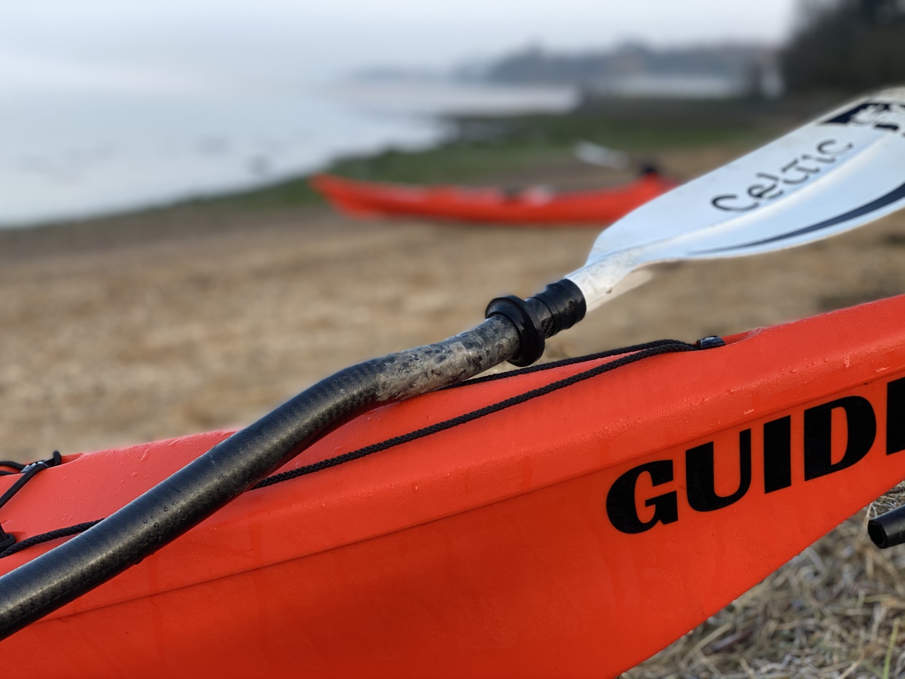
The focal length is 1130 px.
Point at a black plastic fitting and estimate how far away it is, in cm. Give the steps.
Position in the image: (543, 322)
Endpoints: (509, 360), (582, 293)
Apparent size = √((582 - 509)² + (360 - 293)²) = 99 px
Actual size ≈ 7.1 cm
Distance = focal length · actual size / apparent size = 1130 · 7.1 / 99 = 81.0 cm
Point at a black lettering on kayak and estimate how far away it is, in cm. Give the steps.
Position in the image: (772, 459)
Endpoints: (606, 510), (902, 410)
Apparent size = √((902 - 606)² + (510 - 410)²) = 312 px
Actual size ≈ 21.6 cm
Distance = focal length · actual size / apparent size = 1130 · 21.6 / 312 = 78.2 cm
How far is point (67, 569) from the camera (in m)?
0.694
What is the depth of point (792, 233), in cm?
96.2
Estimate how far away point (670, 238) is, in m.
0.991
